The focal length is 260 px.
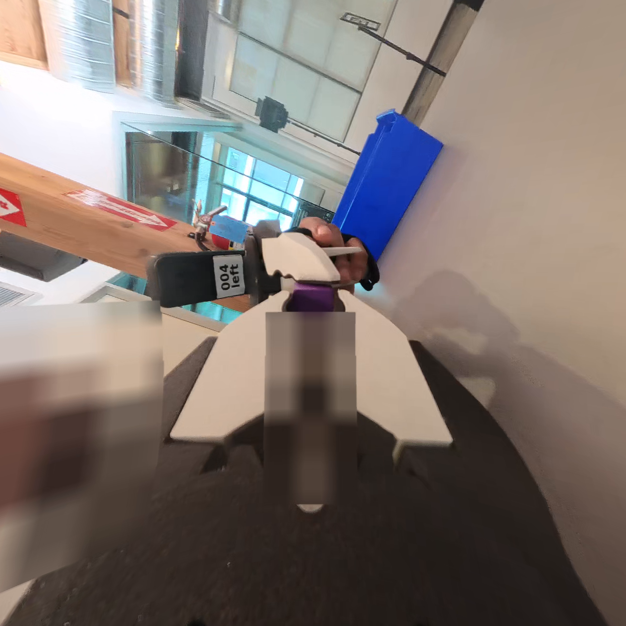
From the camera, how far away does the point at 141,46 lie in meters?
2.391

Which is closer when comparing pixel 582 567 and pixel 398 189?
pixel 582 567

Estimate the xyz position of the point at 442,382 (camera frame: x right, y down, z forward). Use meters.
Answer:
(0.039, 0.021, 0.078)

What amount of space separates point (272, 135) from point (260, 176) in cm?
71.5

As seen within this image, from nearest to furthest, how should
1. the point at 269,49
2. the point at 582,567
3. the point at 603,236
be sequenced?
the point at 582,567 → the point at 603,236 → the point at 269,49

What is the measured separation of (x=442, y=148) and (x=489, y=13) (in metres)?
0.253

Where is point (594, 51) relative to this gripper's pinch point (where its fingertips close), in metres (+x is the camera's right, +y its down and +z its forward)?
(0.229, -0.204, 0.070)

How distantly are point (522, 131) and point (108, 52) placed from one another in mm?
3163

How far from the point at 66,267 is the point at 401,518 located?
312.6 cm

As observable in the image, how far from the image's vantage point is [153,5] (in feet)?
7.350

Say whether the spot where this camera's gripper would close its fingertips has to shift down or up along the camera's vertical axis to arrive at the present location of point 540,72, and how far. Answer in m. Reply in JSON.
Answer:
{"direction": "up", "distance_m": 0.236}

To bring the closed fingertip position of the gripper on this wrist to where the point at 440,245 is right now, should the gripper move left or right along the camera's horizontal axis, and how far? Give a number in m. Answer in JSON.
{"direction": "right", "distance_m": 0.164}

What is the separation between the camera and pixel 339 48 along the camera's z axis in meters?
3.886

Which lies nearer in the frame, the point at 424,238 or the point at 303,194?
the point at 424,238

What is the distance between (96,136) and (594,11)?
2668 millimetres

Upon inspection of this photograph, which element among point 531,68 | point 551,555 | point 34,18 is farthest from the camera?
point 34,18

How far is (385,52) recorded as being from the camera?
3817 mm

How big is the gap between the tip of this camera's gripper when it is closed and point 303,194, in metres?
5.183

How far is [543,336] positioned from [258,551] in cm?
21.0

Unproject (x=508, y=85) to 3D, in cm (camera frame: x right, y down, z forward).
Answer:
(23.5, -27.3, 31.6)

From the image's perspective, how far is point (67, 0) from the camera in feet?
5.656

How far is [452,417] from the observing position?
6.8 cm

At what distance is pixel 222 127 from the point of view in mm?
3662

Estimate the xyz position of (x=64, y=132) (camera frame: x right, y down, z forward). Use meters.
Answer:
(-1.793, -1.306, 1.897)

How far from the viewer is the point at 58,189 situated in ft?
2.649

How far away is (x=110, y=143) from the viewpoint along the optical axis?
1920mm

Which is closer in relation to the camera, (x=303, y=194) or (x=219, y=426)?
(x=219, y=426)
